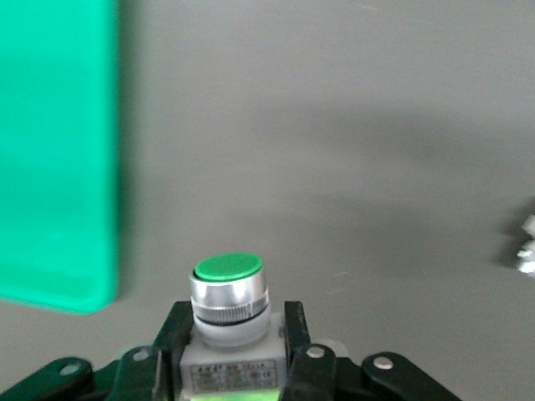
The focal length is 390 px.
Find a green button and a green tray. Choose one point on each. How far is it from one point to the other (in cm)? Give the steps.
Green button: at (223, 268), depth ≈ 13.7 cm
Green tray: at (27, 14), depth ≈ 29.3 cm
Difference across the image ≈ 23.2 cm
Depth difference = 29.3 - 13.7 = 15.6 cm
Total distance = sqrt(difference across the image^2 + depth difference^2) = sqrt(23.2^2 + 15.6^2) = 28.0 cm
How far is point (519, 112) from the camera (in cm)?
28.2
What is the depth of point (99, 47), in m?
0.269
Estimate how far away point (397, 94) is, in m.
0.287
